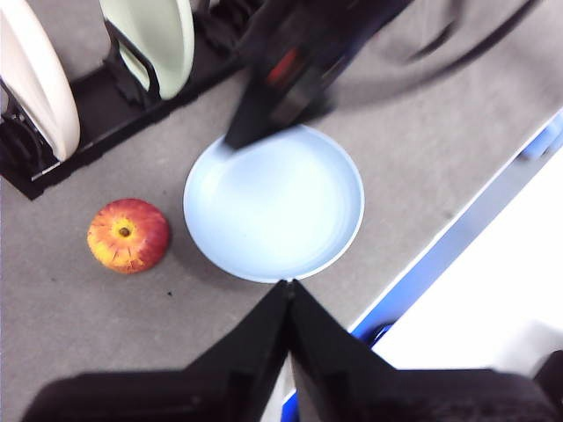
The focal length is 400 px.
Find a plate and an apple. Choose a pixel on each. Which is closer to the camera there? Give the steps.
Plate: pixel (274, 207), depth: about 45.1 cm
Apple: pixel (127, 236), depth: about 38.1 cm
Comparison: 38.1 < 45.1
Answer: apple
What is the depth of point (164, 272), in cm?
42.4
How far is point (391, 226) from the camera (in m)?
0.45
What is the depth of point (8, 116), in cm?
47.9
